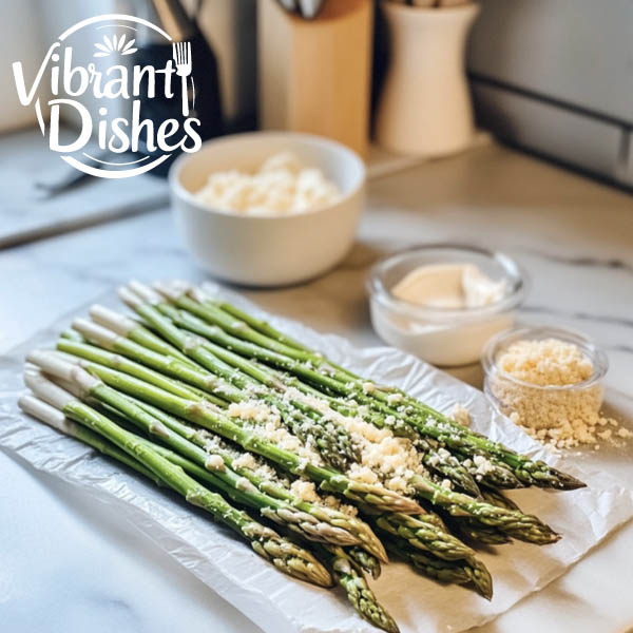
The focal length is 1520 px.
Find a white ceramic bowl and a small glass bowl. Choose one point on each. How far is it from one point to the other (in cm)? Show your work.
White ceramic bowl: at (268, 233), depth ≈ 92.9 cm
Small glass bowl: at (443, 322), depth ≈ 88.0 cm
Gap across the image ≈ 11.6 cm
Depth gap = 92.9 - 88.0 = 4.9 cm
Total distance = √(gap across the image² + depth gap²) = √(11.6² + 4.9²) = 12.6 cm
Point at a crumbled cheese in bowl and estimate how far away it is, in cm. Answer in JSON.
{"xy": [270, 189], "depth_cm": 96.7}
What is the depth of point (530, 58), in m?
1.119
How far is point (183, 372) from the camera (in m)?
0.832
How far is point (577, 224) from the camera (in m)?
1.048
